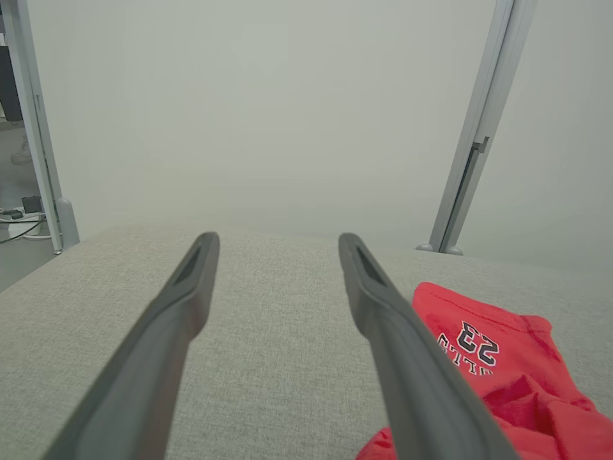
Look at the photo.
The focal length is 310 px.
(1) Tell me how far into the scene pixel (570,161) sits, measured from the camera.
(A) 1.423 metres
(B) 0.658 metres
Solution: (B) 0.658 metres
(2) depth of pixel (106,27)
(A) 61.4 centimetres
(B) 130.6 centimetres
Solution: (A) 61.4 centimetres
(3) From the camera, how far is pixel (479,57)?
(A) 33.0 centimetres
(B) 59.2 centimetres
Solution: (B) 59.2 centimetres
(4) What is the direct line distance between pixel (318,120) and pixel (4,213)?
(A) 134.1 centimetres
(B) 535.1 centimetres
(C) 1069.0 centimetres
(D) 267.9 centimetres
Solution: (A) 134.1 centimetres
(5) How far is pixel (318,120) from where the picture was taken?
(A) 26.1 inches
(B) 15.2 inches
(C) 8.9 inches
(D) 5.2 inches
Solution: (A) 26.1 inches
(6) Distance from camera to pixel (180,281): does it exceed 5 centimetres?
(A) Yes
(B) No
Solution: (A) Yes
